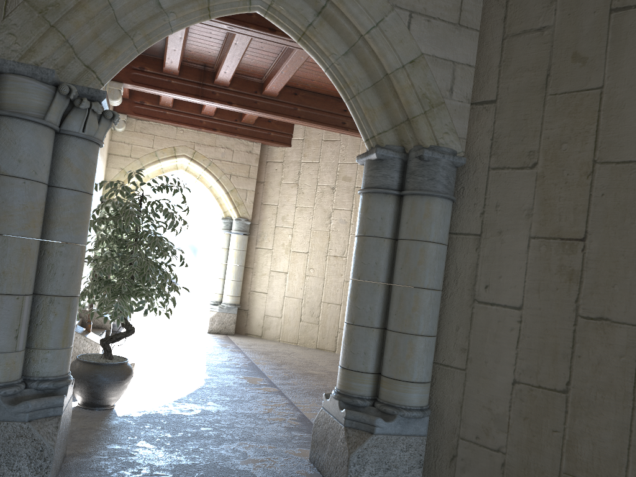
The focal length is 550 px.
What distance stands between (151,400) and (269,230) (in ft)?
15.4

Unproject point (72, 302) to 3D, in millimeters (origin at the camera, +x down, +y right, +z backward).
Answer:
(171, -1088, -2437)

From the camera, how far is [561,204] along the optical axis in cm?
251

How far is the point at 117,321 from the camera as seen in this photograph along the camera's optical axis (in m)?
3.55

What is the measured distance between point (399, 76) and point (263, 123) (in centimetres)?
580

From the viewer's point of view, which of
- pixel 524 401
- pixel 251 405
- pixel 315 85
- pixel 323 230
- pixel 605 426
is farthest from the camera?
pixel 323 230

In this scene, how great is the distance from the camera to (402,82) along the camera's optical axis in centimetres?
268

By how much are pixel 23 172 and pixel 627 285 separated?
249 centimetres

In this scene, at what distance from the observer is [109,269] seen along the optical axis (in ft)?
11.4

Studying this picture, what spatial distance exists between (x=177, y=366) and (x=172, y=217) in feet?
6.79

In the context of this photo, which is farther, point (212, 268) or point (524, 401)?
point (212, 268)

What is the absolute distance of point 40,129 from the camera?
2.22 metres

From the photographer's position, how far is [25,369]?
233 centimetres

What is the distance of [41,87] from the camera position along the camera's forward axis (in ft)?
7.25

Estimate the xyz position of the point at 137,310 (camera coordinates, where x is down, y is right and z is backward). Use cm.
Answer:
(30, -114, -348)

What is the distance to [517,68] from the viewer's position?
2723mm

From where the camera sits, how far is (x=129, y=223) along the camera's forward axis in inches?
138

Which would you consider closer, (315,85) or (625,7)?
(625,7)

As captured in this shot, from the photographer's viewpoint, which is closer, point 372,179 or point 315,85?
point 372,179

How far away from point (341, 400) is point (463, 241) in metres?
1.03

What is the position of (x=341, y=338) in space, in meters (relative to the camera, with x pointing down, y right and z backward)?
(1.05, 0.33, -7.75)

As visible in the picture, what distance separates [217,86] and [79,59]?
4.34 metres

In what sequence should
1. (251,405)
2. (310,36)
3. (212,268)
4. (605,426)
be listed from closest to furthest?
(605,426) → (310,36) → (251,405) → (212,268)
